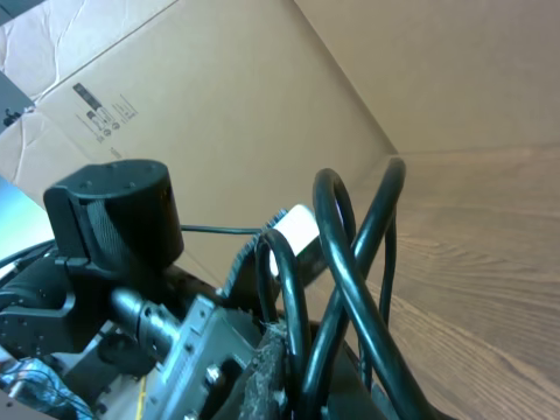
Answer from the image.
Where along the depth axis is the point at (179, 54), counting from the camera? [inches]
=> 37.2
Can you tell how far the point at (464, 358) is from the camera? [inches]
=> 17.3
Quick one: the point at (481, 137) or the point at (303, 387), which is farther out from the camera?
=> point at (481, 137)
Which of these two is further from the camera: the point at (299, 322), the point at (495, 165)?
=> point at (495, 165)
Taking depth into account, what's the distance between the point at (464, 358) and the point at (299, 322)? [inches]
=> 17.5
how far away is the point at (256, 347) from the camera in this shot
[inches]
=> 6.4
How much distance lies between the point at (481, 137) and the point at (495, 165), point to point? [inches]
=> 3.2
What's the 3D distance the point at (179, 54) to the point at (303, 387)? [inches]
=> 39.5
